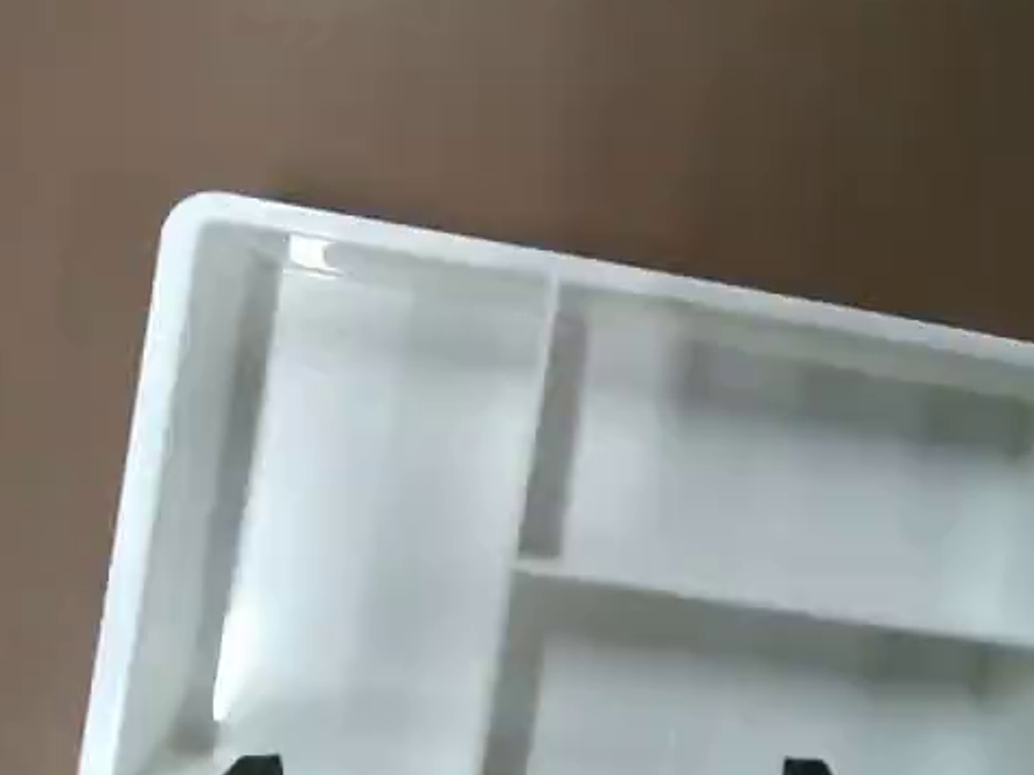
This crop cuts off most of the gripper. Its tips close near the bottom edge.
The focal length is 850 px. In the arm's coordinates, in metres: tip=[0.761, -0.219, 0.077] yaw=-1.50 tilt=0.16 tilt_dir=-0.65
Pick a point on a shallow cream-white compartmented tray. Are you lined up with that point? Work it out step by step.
Shallow cream-white compartmented tray: at (612, 562)
Spot straight below the gripper: (528, 684)
Gap right in the image ≈ 0.022 m
Gap up in the image ≈ 0.033 m
Image right, in the arm's axes = (cos(yaw), sin(yaw)) = (cos(-1.50), sin(-1.50)) = (0.071, -0.997)
Image up, in the arm's axes = (-sin(yaw), cos(yaw)) = (0.997, 0.071)
Move = gap right × image right + gap up × image up = 0.022 × (0.071, -0.997) + 0.033 × (0.997, 0.071) = (0.034, -0.020) m
Target = tip + move = (0.761, -0.219) + (0.034, -0.020) = (0.795, -0.239) m
Length of the move = √(0.034² + (-0.020)²) = 0.039 m
Lined up (within 0.02 m)? 0.039 ≥ 0.02, so no
